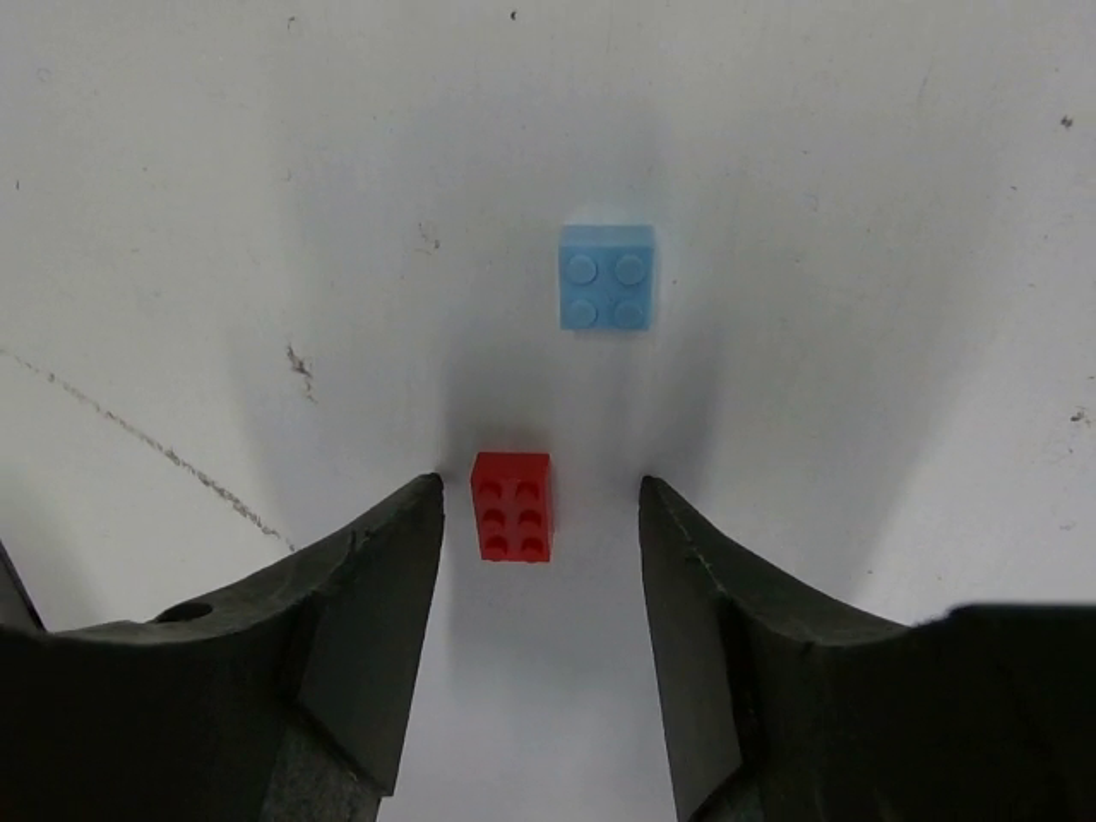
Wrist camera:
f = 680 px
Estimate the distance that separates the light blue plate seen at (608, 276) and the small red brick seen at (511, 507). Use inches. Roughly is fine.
2
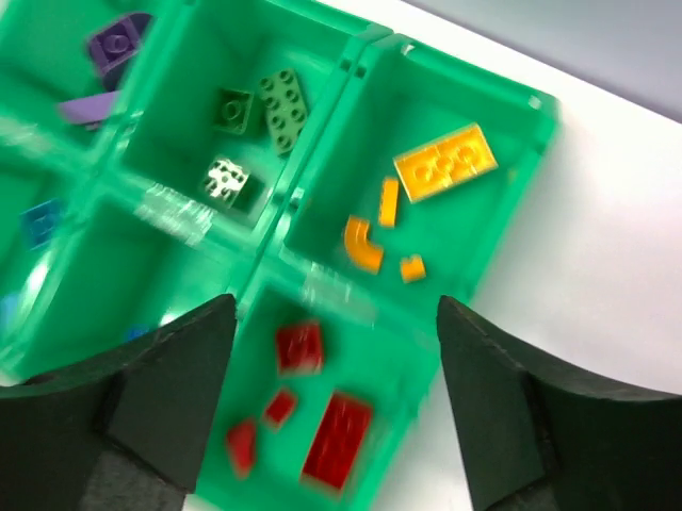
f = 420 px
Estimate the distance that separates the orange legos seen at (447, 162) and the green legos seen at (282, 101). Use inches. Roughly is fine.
5
